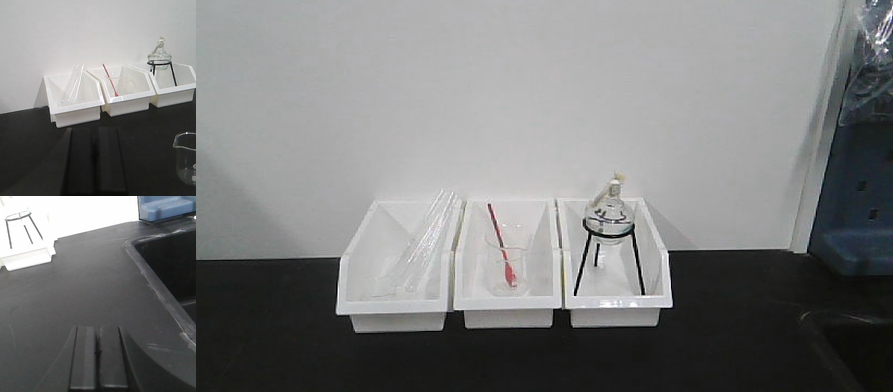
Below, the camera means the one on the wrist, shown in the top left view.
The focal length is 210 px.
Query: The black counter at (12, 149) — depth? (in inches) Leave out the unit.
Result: 20.5
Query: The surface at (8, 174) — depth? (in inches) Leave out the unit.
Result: 16.9
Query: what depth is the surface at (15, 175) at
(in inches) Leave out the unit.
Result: 16.8
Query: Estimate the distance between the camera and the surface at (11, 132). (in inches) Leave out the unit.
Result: 23.8
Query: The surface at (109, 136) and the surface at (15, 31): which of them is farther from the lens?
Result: surface at (15, 31)
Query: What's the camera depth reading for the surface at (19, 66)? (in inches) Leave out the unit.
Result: 28.4
